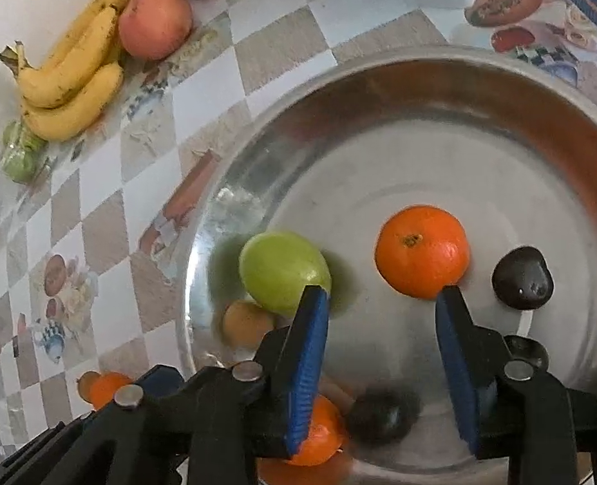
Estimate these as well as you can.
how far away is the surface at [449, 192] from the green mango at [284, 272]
Approx. 0.088 meters.
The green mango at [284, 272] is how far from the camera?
Approx. 0.178 meters.
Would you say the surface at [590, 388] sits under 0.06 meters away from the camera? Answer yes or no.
No.
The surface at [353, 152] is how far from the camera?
Approx. 0.209 meters.
